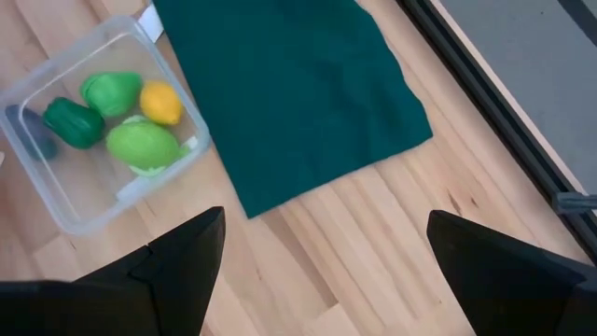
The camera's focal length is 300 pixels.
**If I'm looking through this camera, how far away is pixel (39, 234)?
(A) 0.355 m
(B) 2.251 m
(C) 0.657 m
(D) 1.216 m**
(A) 0.355 m

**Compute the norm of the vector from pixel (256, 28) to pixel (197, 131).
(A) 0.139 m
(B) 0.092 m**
(A) 0.139 m

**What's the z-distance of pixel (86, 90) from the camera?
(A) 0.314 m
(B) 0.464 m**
(A) 0.314 m

